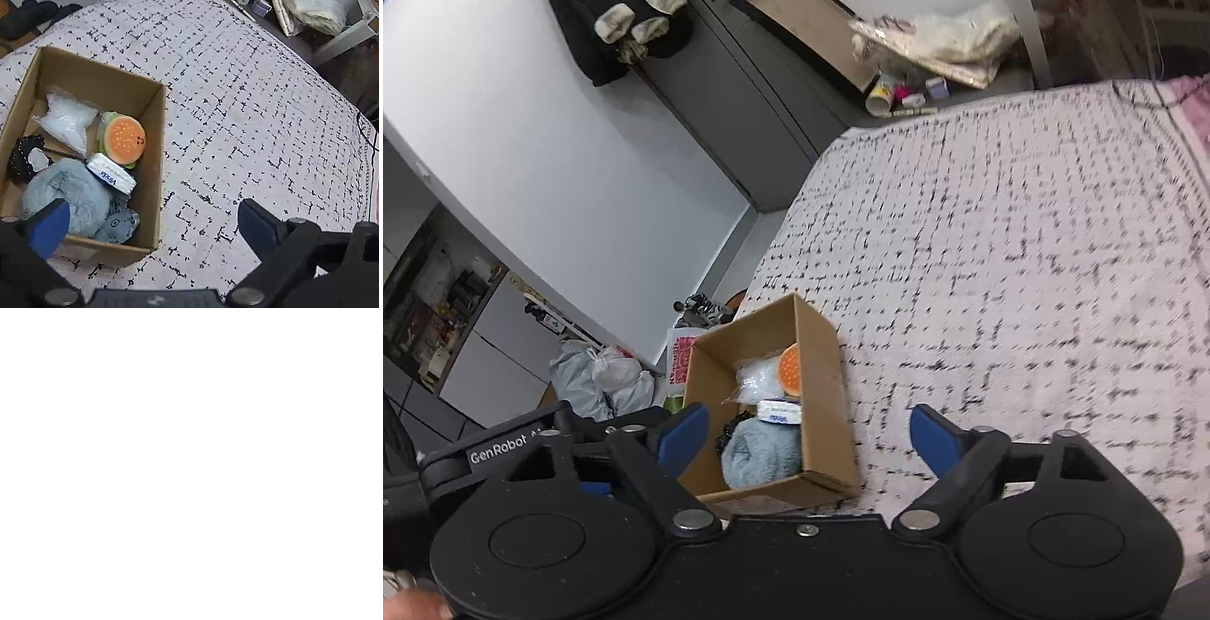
d(the cardboard box near (154, 138), the orange burger toy near (124, 138)) = 1.4 inches.
Euclidean the grey-blue plush near (73, 189)–the white tissue pack near (111, 176) = 1.6 inches.
camera-nearest of the surface at (217, 86) and the white tissue pack near (111, 176) = The white tissue pack near (111, 176).
the orange burger toy near (124, 138) camera depth = 13.7 inches.
viewer distance to the cardboard box near (154, 138) = 13.5 inches.
